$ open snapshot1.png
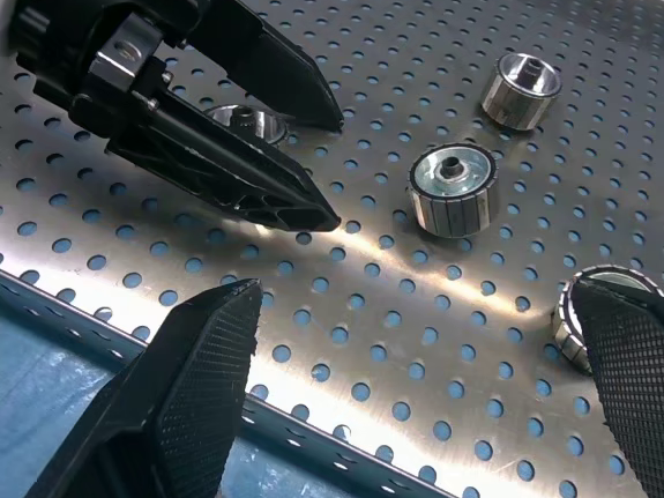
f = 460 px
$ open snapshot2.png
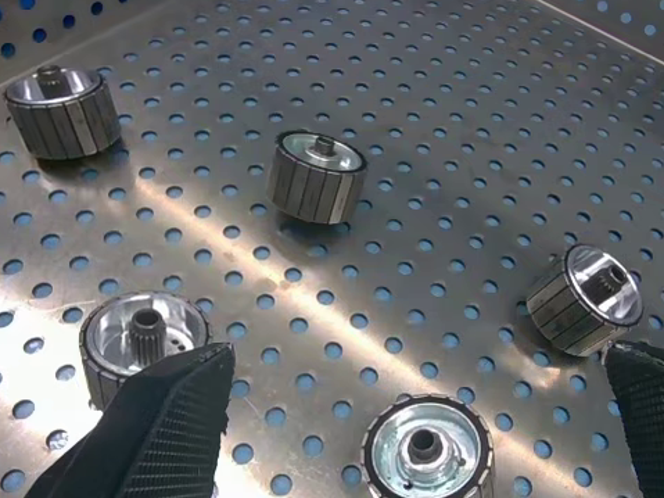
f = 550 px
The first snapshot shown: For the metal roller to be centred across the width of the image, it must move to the left.
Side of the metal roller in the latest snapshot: left.
